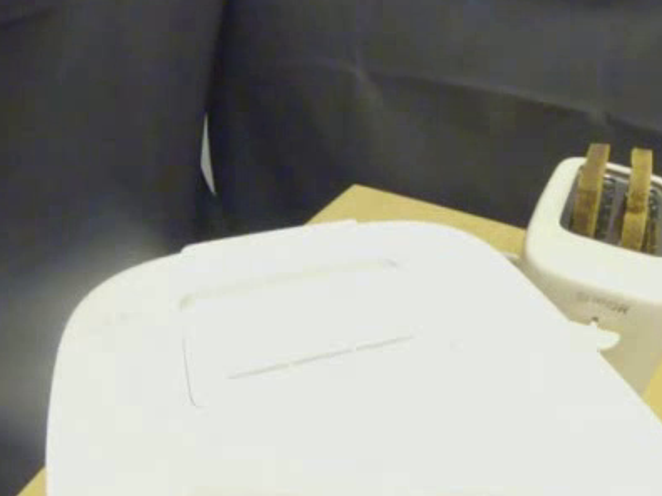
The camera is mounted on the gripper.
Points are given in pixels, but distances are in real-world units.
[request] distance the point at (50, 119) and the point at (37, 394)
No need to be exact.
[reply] roughly 52 centimeters
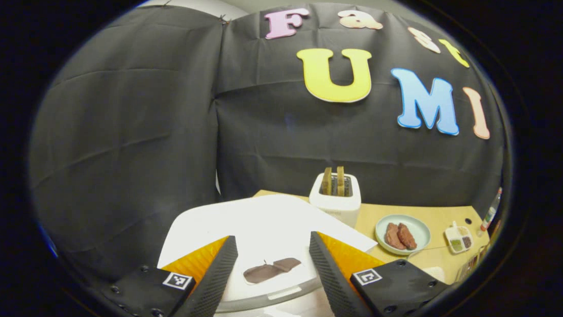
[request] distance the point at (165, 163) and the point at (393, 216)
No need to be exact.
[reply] roughly 103 centimeters
